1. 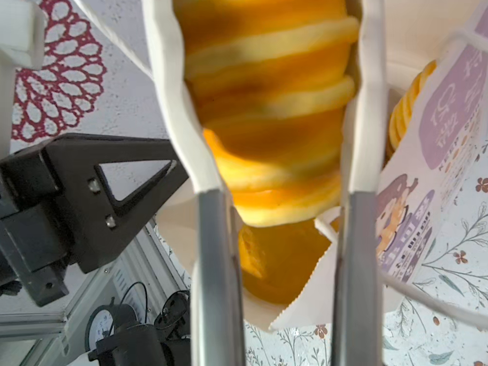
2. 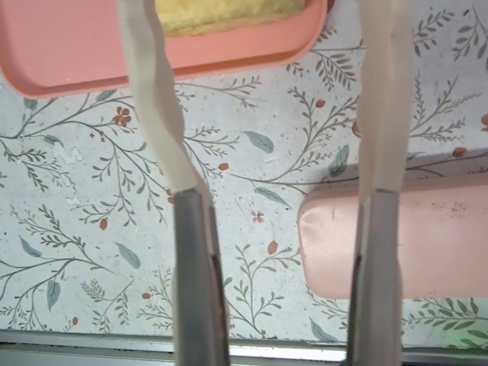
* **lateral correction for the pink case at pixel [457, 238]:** Right.
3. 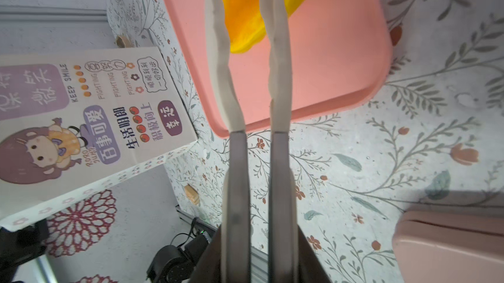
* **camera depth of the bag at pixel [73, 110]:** 31.0 centimeters.
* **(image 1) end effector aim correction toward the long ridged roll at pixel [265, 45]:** 0.5 centimeters to the left, then 7.8 centimeters up.
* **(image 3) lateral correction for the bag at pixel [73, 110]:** Left.
